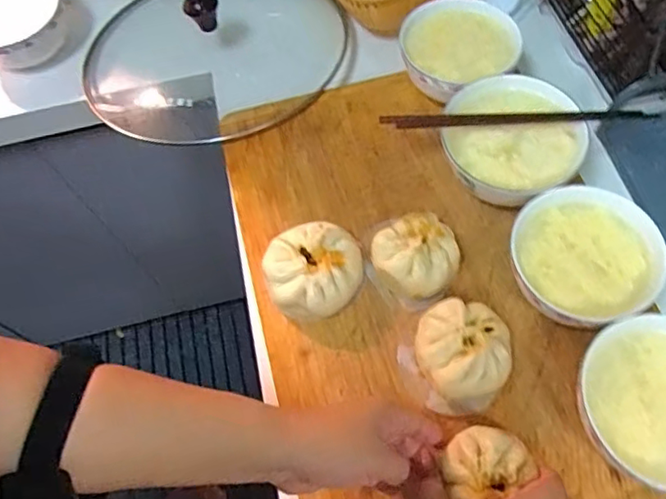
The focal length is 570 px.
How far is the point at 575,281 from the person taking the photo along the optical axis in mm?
471

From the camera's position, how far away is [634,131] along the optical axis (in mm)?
593

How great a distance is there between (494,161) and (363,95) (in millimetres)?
190

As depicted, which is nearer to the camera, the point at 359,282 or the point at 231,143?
the point at 359,282

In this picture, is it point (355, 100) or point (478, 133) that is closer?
point (478, 133)

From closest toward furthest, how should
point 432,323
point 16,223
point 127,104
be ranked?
point 432,323 < point 127,104 < point 16,223

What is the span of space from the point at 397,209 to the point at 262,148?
6.39 inches

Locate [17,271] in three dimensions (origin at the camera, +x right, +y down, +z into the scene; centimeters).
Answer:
(-51.0, 3.4, 97.5)

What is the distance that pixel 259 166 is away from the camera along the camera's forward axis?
61.3cm

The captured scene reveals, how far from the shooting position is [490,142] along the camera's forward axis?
525 mm

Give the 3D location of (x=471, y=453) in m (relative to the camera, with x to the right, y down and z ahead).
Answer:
(0.102, 0.148, 0.414)

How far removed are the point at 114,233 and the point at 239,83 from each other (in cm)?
34.8

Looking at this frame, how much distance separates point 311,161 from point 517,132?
21.6 centimetres

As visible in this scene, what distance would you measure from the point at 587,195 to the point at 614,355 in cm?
14.3

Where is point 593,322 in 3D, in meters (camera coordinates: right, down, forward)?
(0.205, 0.057, 0.435)

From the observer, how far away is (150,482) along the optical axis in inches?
13.89

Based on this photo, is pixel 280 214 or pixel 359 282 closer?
pixel 359 282

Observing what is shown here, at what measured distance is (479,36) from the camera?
0.588 meters

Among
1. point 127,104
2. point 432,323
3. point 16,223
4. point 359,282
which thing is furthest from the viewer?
point 16,223

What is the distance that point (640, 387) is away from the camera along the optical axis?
426 millimetres

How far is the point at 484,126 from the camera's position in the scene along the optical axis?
528 mm

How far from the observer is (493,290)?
52.1 cm

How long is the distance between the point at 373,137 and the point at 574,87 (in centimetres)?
31.1
